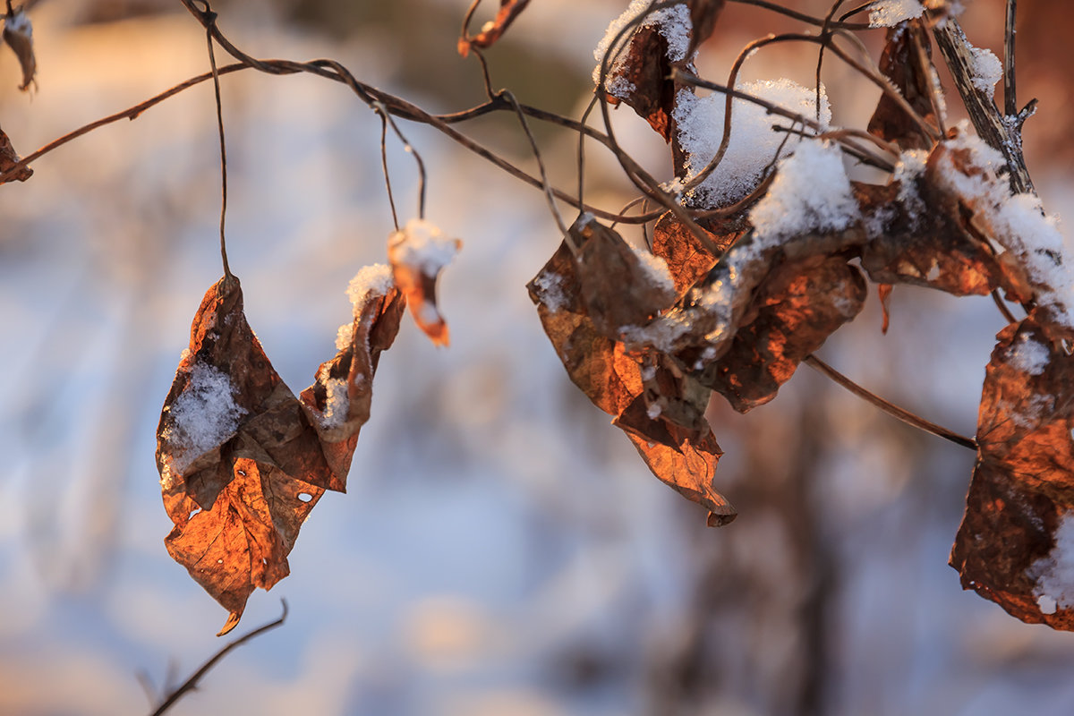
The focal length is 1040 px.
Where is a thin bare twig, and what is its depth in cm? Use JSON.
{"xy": [888, 405], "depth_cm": 18.8}
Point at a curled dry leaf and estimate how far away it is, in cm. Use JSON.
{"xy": [251, 447], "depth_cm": 18.5}
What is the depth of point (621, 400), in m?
0.184
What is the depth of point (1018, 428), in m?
0.171
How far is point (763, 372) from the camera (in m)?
0.171
